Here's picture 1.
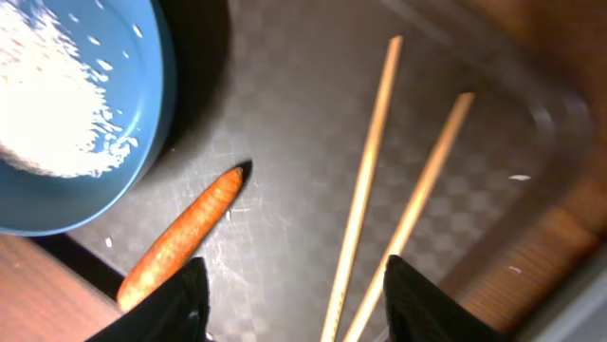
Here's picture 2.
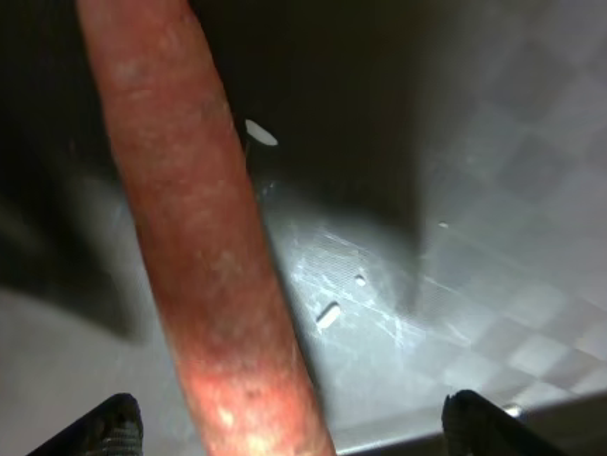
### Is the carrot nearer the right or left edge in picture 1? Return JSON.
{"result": "left"}

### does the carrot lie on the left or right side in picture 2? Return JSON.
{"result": "left"}

